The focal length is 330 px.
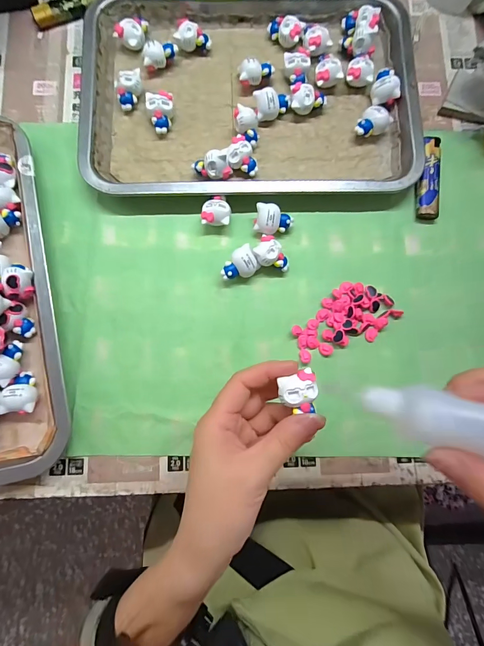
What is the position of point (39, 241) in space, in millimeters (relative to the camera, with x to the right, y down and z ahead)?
(-172, -70, 281)

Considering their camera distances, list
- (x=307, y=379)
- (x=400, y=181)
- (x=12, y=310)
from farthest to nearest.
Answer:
(x=400, y=181), (x=12, y=310), (x=307, y=379)

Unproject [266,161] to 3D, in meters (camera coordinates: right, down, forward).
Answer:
(0.023, -0.154, 0.315)

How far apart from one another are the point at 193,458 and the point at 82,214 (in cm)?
23.9

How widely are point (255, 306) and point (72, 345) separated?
163mm

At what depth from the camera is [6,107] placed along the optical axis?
1.042ft

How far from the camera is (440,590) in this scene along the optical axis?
1.156ft

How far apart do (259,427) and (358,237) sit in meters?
0.197

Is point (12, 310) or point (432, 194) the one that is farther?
point (432, 194)

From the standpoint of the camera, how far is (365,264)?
1.006 feet

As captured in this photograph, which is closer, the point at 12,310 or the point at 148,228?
the point at 12,310

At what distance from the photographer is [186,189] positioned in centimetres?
29.1

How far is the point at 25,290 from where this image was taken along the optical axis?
0.895 feet

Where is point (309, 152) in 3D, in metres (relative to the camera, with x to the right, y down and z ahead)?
(0.065, -0.165, 0.318)

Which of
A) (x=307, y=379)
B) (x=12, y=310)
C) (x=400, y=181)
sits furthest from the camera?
(x=400, y=181)

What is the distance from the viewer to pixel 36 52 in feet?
1.075

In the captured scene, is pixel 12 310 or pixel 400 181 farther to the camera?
pixel 400 181

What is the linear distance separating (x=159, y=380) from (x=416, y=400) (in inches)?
7.85

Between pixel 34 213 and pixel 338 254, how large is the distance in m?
0.269

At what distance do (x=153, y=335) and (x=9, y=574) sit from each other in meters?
1.141

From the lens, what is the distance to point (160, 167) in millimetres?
312

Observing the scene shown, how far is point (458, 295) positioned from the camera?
0.998 feet

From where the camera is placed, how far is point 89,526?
3.108ft
